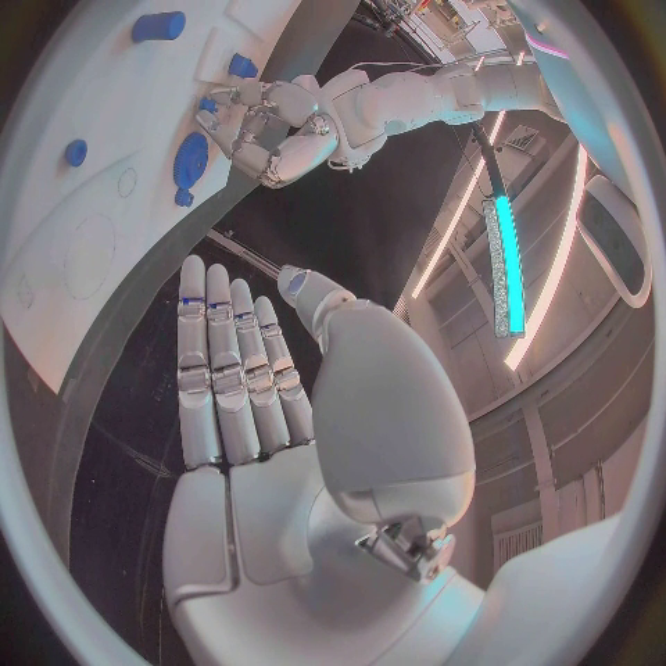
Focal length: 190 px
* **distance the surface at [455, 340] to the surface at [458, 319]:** 0.24 metres
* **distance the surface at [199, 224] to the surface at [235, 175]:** 0.13 metres
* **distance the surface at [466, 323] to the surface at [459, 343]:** 0.23 metres
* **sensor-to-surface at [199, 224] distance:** 0.28 metres
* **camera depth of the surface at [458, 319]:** 2.22 metres
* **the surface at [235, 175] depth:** 0.33 metres
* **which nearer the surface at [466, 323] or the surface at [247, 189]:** the surface at [247, 189]
